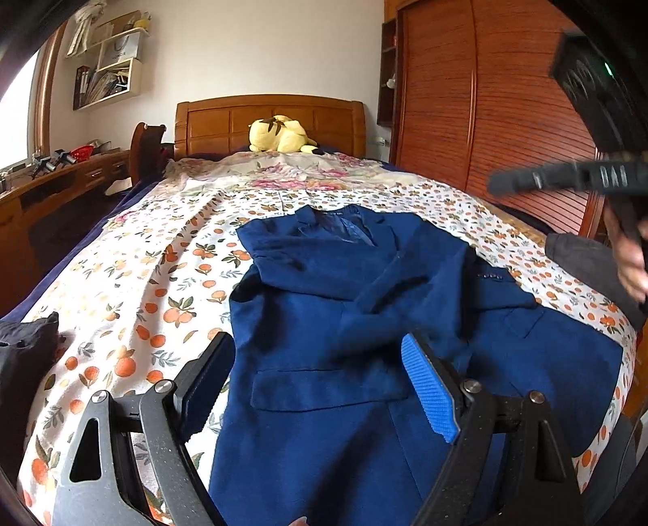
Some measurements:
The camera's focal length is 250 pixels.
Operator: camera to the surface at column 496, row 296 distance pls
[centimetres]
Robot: about 29.2 centimetres
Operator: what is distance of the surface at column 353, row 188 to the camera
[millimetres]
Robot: about 862 millimetres
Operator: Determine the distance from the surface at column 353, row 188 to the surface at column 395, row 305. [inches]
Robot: about 26.5 inches
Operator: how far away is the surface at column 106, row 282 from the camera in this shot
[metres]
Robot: about 0.298 metres
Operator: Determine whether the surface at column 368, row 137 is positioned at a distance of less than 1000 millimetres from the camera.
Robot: no
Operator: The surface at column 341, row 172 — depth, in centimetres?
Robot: about 118.1 centimetres
